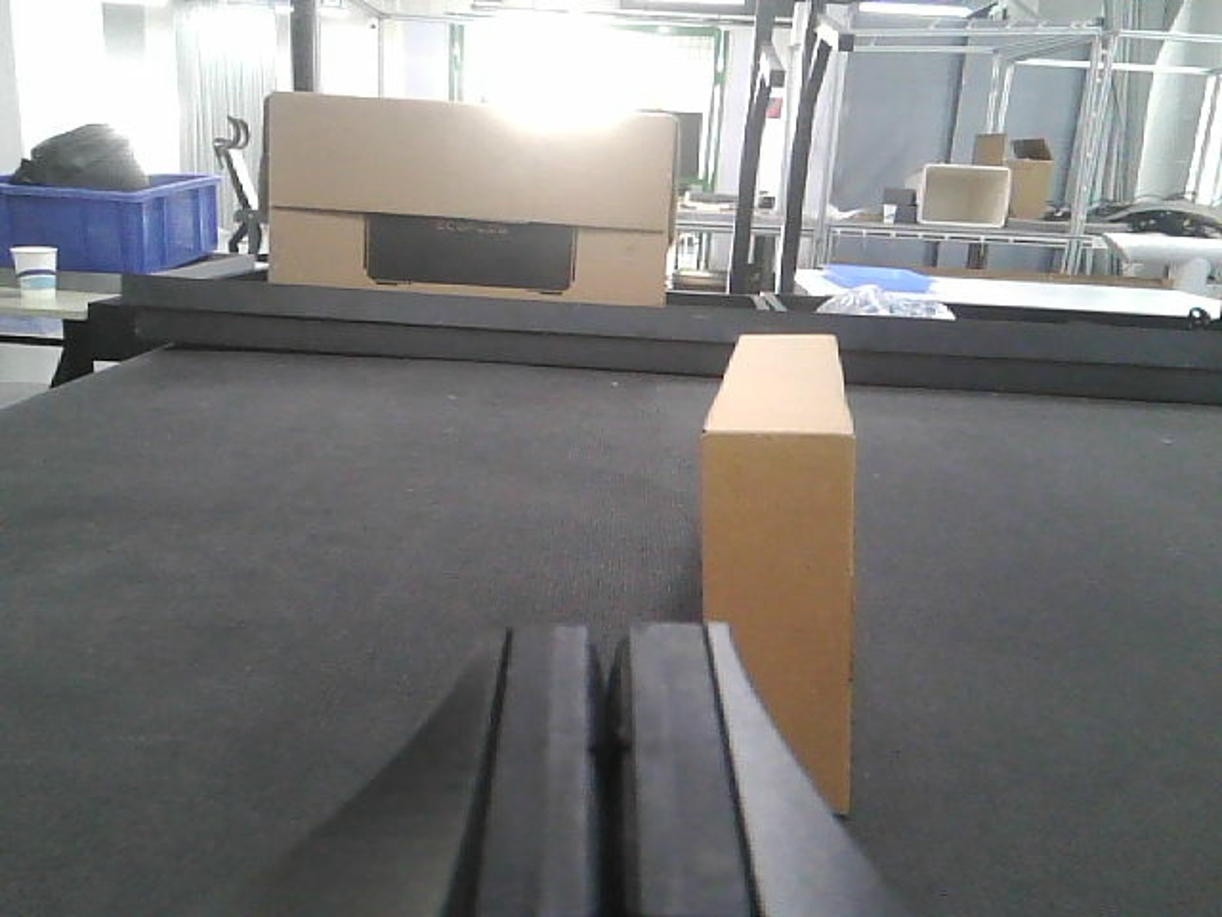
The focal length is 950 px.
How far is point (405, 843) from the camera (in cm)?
7.8
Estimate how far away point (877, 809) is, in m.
0.374
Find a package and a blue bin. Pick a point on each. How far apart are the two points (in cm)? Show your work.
Package: pixel (778, 537), depth ≈ 33.6 cm
Blue bin: pixel (115, 214), depth ≈ 171.7 cm
Difference in the image plane ≈ 101.1 cm
Depth difference = 171.7 − 33.6 = 138.1 cm
Distance = √(difference in the image plane² + depth difference²) = √(101.1² + 138.1²) = 171.2 cm
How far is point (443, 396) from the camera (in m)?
0.970
